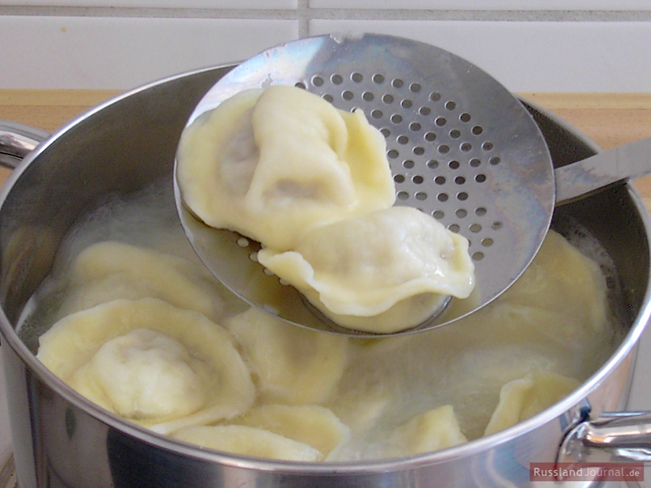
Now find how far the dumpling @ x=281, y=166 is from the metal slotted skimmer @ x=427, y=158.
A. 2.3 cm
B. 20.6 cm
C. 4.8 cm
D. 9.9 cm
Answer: C
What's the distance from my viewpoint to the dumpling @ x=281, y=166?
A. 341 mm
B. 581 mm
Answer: A
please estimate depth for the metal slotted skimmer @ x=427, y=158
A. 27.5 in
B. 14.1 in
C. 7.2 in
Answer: B
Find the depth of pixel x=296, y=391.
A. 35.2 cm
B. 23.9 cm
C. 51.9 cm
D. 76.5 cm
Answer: A
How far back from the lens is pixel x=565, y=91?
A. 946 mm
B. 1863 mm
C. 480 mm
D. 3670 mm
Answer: C
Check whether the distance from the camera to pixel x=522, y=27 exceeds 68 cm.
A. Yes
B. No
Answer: B
